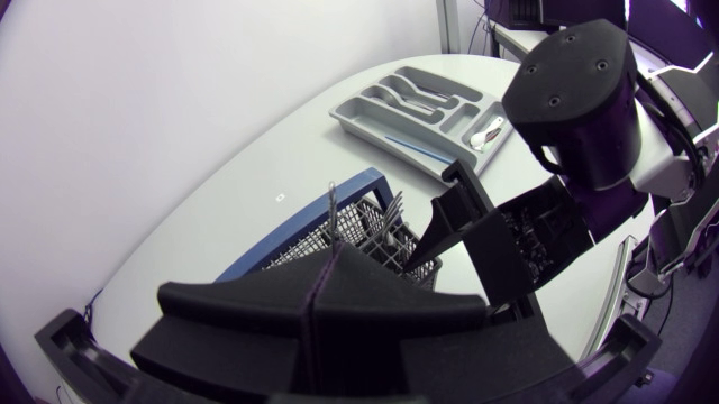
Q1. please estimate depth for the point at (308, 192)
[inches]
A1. 20.0 inches

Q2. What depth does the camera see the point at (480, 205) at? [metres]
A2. 0.164 metres

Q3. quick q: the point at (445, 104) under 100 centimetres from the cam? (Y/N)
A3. Y

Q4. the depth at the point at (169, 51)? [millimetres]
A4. 429 millimetres

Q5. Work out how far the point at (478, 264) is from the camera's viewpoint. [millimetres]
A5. 100 millimetres

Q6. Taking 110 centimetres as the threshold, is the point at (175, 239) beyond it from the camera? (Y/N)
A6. N

